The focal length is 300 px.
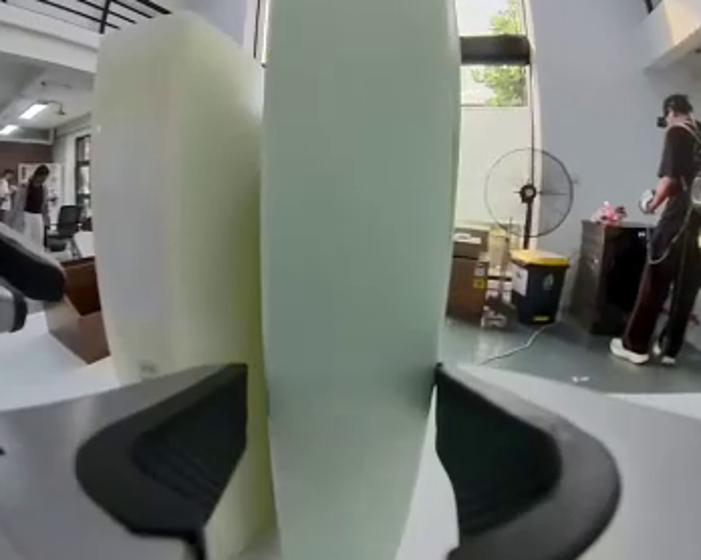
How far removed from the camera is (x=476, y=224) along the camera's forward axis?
3.021 metres

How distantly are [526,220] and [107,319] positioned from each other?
3130 mm

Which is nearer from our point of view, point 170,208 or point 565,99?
point 170,208

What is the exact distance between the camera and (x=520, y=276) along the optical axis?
2271 millimetres

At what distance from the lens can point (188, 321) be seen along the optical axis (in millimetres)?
126

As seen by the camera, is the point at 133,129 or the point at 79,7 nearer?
the point at 133,129

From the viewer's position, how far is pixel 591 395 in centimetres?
34.4

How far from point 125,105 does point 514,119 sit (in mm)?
3506

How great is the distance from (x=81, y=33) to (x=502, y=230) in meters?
4.947

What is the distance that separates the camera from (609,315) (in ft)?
6.388

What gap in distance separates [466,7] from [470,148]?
1.663 metres

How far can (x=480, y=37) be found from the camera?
2.444 metres

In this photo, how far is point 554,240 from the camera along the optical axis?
2.598m

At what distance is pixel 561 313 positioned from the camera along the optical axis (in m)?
2.439

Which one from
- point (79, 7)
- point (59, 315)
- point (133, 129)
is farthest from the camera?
point (79, 7)

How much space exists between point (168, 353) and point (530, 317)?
2.612 meters

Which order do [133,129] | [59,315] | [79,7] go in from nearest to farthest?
[133,129] < [59,315] < [79,7]

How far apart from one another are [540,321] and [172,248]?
8.818 feet

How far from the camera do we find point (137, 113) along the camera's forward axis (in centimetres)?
9.8

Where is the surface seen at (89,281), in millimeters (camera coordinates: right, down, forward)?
(-444, 22, 424)

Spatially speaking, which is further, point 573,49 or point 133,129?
point 573,49

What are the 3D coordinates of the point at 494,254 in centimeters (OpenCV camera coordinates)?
(126.1, -18.6, 253.5)

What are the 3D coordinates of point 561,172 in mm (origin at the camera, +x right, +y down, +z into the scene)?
(1965, -905, 2373)
